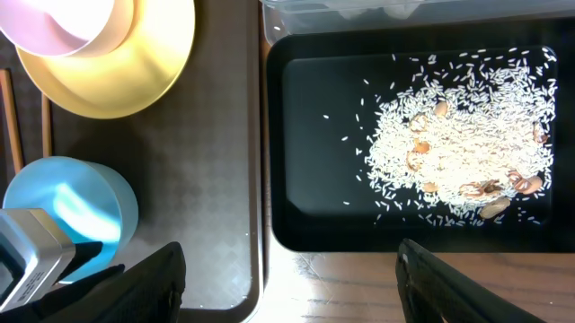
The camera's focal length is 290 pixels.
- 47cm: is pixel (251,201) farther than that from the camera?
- Nope
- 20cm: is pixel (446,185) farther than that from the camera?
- Yep
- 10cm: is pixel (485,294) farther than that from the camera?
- Nope
